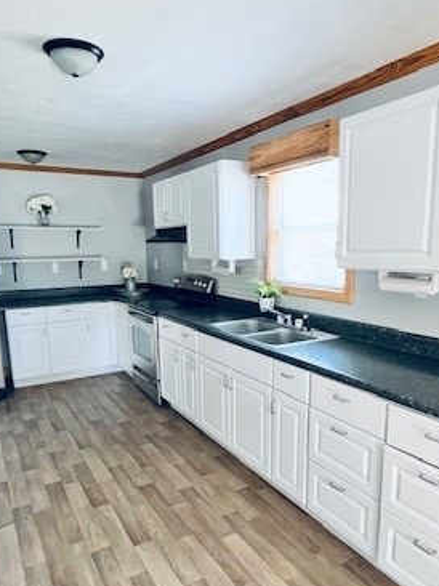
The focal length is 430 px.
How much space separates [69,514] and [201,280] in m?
2.42

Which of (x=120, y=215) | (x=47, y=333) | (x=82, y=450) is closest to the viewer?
(x=82, y=450)

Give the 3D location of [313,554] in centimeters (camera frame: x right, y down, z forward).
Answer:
(46, 130, 204)

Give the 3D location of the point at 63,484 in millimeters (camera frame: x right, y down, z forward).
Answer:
(-1004, 1238, 2683)

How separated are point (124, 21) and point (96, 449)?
267 cm

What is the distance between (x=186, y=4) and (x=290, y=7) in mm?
412

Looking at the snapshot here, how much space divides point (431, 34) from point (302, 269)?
1544mm

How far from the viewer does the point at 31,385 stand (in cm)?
463

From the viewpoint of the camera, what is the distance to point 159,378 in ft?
12.7

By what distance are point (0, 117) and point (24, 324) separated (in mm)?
2066

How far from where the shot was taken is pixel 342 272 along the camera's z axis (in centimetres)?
281

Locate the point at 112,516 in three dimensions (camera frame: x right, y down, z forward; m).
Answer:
(-0.60, 1.27, 2.35)

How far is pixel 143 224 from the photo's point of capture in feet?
18.7

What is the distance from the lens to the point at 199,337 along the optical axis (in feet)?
10.5

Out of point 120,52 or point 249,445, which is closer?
point 120,52

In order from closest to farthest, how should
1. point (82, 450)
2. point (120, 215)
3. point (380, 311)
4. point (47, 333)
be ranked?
point (380, 311), point (82, 450), point (47, 333), point (120, 215)

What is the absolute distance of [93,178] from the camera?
536cm

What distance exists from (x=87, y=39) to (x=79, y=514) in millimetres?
2442

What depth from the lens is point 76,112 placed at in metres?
3.17

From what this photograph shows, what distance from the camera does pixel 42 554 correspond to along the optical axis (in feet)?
6.74

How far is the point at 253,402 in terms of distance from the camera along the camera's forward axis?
262cm

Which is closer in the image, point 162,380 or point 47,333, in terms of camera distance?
point 162,380

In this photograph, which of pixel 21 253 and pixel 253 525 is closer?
pixel 253 525
